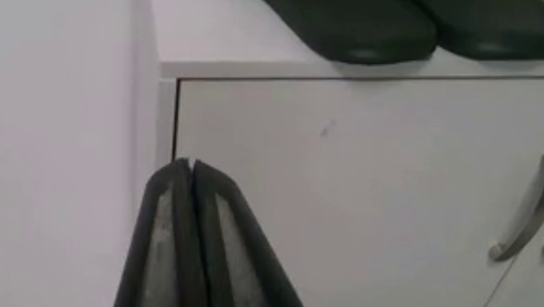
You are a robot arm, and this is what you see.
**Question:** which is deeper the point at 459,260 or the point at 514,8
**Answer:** point at 459,260

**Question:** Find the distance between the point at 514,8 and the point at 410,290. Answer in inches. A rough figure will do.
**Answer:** 7

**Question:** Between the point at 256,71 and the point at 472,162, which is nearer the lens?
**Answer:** point at 256,71

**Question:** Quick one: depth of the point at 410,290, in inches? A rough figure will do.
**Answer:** 16

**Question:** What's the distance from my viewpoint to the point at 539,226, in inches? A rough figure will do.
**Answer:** 15

